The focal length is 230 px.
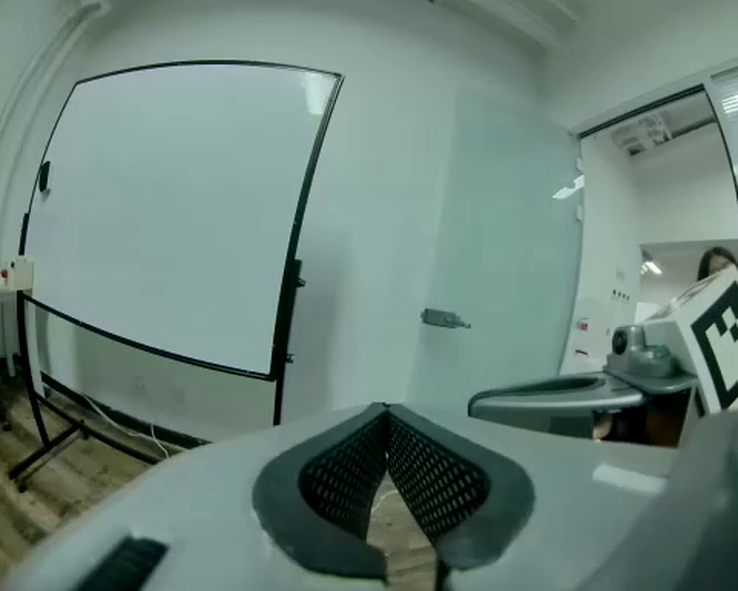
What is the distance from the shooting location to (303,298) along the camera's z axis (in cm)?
106.4

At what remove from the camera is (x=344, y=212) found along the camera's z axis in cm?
105.9

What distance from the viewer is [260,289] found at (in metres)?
0.565

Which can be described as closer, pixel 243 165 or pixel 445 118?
pixel 243 165

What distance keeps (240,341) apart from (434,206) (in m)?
1.038

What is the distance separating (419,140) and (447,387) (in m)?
1.305

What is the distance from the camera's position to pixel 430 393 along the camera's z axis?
110.0 centimetres

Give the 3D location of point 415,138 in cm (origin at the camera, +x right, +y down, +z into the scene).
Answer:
(23.3, -83.0, 106.9)

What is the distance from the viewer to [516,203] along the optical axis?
1038mm

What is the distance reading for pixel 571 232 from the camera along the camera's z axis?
1021 millimetres

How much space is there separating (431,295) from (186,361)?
99.2 cm

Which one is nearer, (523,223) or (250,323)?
(250,323)

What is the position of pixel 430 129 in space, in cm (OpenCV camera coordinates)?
(32.2, -90.6, 107.4)

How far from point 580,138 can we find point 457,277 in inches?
53.05

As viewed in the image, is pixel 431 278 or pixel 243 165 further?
pixel 431 278

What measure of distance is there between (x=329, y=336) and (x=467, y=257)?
2.549 feet

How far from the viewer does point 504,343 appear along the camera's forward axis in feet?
3.502

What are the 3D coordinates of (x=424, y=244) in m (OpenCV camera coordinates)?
(0.273, -0.253, 1.115)

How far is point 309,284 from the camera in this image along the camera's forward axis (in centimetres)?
106.3

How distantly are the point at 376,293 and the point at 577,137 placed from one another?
5.530 feet

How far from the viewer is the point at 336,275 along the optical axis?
3.533ft
